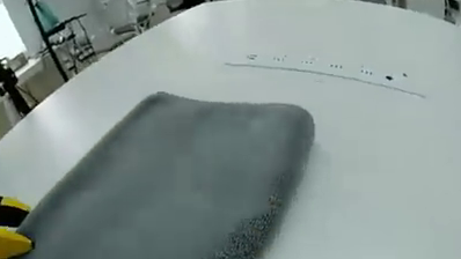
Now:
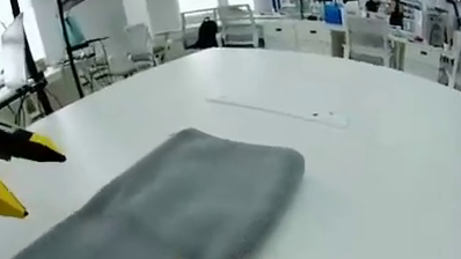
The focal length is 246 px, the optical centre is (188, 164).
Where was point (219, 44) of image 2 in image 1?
[207, 0]
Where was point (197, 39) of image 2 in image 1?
[182, 0]
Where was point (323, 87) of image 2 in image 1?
[369, 37]
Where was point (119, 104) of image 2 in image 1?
[102, 89]
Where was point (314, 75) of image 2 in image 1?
[348, 22]
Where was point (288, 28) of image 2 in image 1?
out of view
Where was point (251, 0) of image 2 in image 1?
out of view
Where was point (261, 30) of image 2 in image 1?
out of view
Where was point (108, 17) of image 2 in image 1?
out of view
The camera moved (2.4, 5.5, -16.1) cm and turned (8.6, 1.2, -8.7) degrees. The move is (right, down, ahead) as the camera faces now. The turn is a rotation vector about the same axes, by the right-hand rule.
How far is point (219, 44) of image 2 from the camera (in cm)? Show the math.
In image 1: (207, 0)
Lens distortion: too large to triangulate
Depth: about 246.3 cm
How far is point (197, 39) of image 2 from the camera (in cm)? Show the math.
In image 1: (182, 0)
Lens distortion: too large to triangulate
Depth: about 270.3 cm
